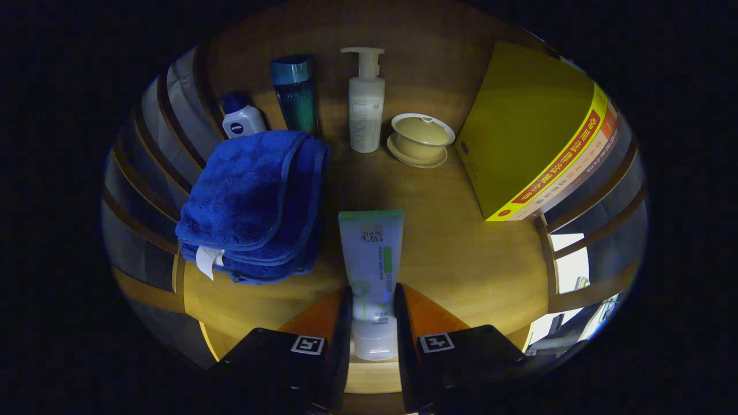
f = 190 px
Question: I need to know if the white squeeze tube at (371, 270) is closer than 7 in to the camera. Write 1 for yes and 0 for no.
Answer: 1

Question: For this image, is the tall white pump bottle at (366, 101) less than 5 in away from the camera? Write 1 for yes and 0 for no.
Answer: 0

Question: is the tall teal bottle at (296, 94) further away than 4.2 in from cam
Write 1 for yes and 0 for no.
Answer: 1

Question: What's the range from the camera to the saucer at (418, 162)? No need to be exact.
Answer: 10 in.

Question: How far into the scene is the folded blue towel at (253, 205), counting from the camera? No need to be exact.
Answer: 6 in.

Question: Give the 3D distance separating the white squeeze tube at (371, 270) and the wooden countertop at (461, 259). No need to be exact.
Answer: 5 in.

